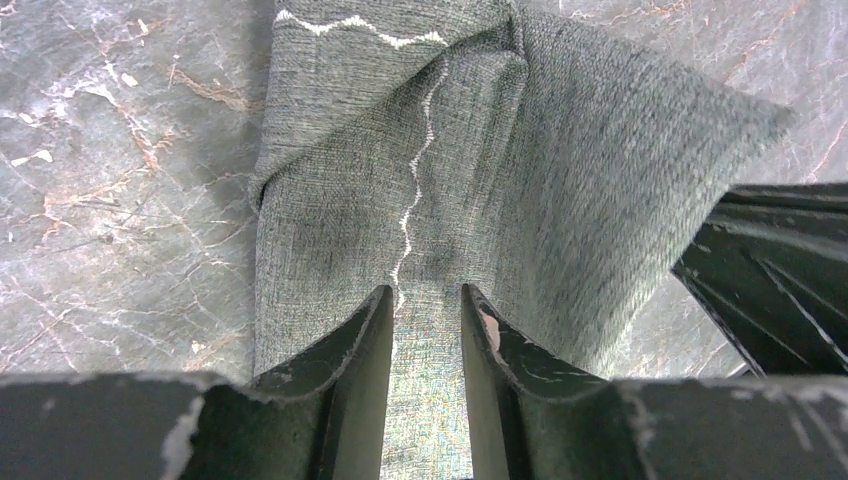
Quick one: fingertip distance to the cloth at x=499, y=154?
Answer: 2.4 in.
